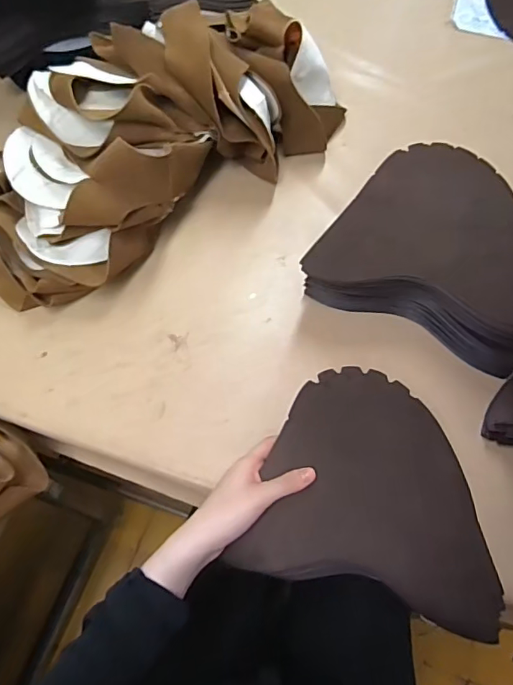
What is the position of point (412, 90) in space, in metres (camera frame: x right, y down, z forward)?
(0.267, -0.430, 0.851)

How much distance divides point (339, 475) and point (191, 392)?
18.8cm

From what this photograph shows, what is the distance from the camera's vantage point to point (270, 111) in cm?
66.8

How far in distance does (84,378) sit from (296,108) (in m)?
0.456

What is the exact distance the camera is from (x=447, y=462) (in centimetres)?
50.0

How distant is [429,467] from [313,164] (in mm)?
468

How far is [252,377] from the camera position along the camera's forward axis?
56.5 centimetres

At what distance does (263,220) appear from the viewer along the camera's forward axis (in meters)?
0.691

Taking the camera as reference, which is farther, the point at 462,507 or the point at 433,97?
the point at 433,97

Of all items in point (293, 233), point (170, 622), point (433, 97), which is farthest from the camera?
point (433, 97)

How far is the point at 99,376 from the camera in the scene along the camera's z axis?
569 mm

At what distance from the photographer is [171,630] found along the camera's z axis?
421 mm

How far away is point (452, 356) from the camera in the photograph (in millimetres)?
597

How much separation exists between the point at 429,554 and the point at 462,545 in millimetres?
32

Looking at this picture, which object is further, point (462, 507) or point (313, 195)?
point (313, 195)

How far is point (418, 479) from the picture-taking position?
489 millimetres

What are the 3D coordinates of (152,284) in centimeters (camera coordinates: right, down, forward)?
(-13.2, -7.3, 62.8)

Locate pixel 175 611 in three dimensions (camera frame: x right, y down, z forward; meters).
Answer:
(-0.070, 0.233, 0.427)

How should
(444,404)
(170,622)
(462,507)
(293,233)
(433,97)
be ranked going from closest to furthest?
1. (170,622)
2. (462,507)
3. (444,404)
4. (293,233)
5. (433,97)

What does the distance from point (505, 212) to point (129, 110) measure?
16.92 inches

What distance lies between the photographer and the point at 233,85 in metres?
0.594

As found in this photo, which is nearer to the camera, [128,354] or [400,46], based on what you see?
[128,354]

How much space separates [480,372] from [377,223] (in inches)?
8.46
